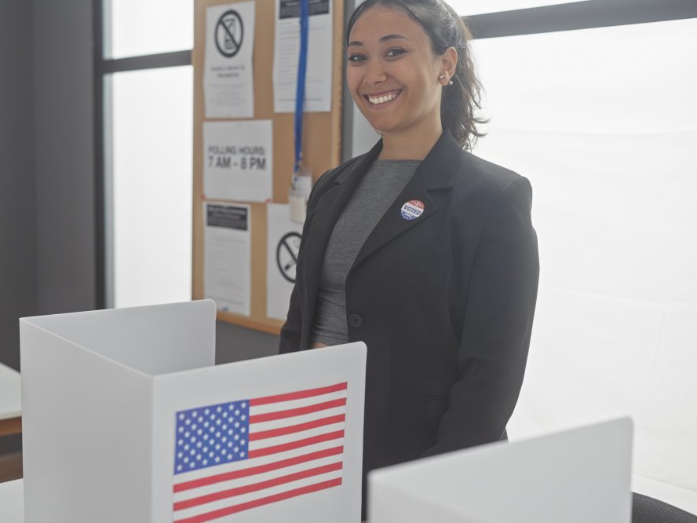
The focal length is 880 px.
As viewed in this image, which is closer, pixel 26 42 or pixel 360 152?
pixel 360 152

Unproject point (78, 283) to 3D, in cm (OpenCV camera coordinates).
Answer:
(-123, 10, 394)

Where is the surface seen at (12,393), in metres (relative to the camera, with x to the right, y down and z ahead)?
(-0.92, 0.36, 2.36)

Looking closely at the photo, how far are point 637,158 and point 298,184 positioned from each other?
3.51 ft

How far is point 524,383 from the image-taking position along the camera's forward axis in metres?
2.29

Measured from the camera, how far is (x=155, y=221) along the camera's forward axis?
363 cm

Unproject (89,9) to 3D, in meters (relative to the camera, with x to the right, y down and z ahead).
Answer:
(-1.10, -1.07, 3.69)

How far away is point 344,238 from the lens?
60.0 inches

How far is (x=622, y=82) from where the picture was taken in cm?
206

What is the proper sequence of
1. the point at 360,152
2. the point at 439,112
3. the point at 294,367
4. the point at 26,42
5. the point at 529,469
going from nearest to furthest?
the point at 529,469 < the point at 294,367 < the point at 439,112 < the point at 360,152 < the point at 26,42

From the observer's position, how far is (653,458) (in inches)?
80.7

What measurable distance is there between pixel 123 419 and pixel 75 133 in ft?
10.7

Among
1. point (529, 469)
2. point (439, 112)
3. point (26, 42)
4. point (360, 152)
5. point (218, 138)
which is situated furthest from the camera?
point (26, 42)

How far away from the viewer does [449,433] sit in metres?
1.31

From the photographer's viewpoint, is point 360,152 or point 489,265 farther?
point 360,152

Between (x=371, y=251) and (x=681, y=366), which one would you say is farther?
(x=681, y=366)

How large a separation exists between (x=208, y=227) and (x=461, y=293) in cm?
199

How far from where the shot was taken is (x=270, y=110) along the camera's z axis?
9.57ft

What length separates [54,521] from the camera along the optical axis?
3.26 feet

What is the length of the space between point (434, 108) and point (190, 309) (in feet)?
1.99

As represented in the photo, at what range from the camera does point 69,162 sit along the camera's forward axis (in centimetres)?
391

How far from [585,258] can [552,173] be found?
226 millimetres

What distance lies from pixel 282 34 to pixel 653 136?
130cm
